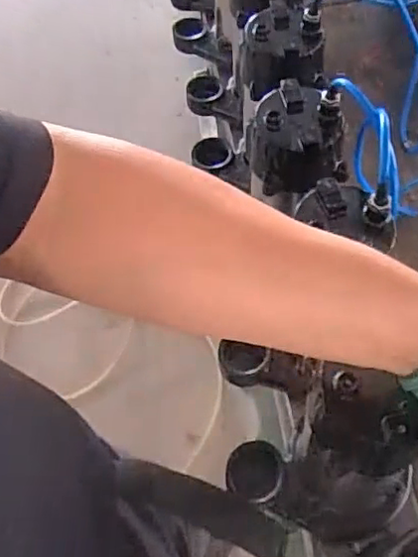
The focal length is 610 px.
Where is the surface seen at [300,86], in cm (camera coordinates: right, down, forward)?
(9.0, -18.9, 56.7)

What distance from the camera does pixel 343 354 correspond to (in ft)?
1.167

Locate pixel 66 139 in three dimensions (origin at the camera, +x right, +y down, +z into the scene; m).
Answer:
(-0.079, -0.080, 0.340)

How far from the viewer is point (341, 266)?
329 millimetres

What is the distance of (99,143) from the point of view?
0.344m

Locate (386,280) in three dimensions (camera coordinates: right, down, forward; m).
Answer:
(0.097, 0.000, 0.326)

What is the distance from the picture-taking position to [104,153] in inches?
13.27

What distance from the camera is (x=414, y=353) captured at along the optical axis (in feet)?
1.109

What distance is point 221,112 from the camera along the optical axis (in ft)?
2.806

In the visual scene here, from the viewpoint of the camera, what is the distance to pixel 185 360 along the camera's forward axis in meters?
1.563

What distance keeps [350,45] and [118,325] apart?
0.965m

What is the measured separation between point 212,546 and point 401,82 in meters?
0.985

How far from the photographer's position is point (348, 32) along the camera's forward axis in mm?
996

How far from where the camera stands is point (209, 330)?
36.6 cm
